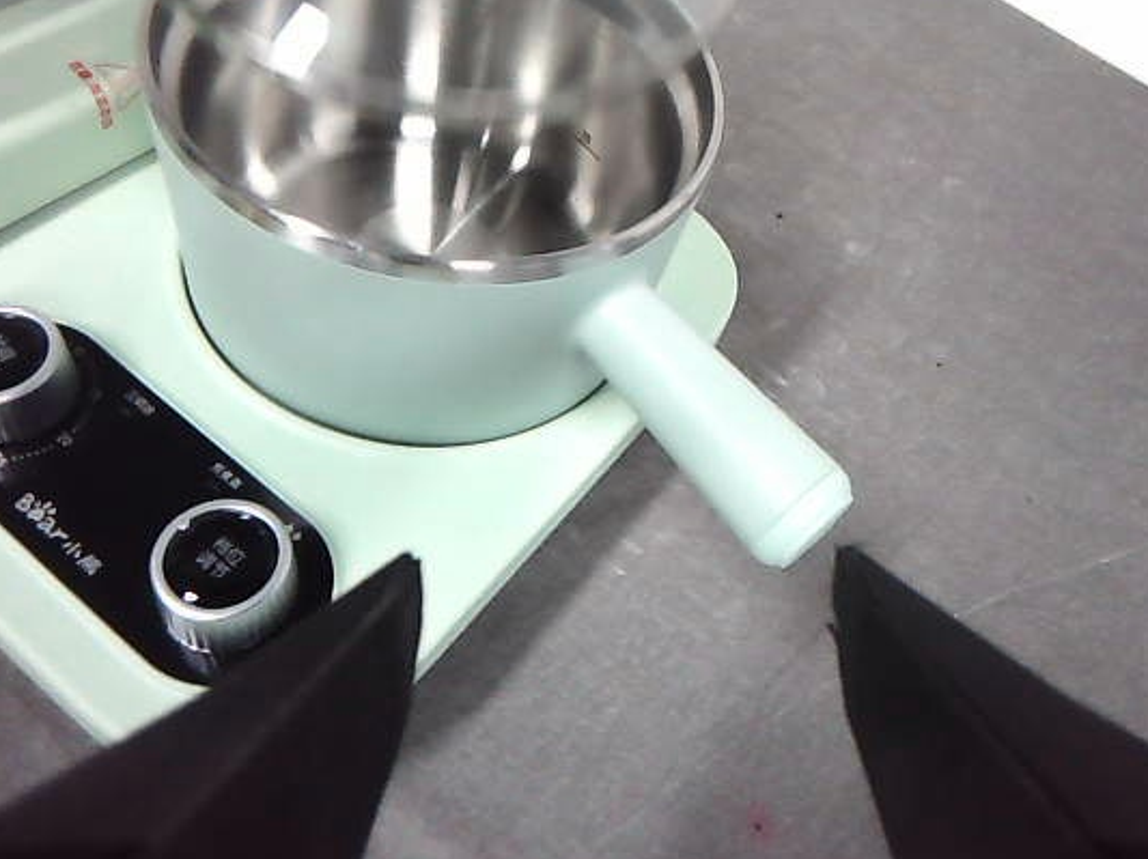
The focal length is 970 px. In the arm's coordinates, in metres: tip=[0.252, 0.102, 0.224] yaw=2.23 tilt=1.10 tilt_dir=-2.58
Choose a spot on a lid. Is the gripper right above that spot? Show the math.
Lid: pixel (569, 52)
Going straight down, the gripper lands: below the picture
Gap right in the picture ≈ -0.009 m
Gap up in the picture ≈ 0.216 m
Picture right, in the arm's axes = (cos(yaw), sin(yaw)) = (cos(2.23), sin(2.23)) = (-0.612, 0.790)
Picture up, in the arm's axes = (-sin(yaw), cos(yaw)) = (-0.790, -0.612)
Move = gap right × picture right + gap up × picture up = -0.009 × (-0.612, 0.790) + 0.216 × (-0.790, -0.612) = (-0.165, -0.139) m
New position = tip + move = (0.252, 0.102) + (-0.165, -0.139) = (0.087, -0.037) m
Length of the move = √((-0.165)² + (-0.139)²) = 0.216 m
Lined up (within 0.02 m)? 0.216 ≥ 0.02, so no
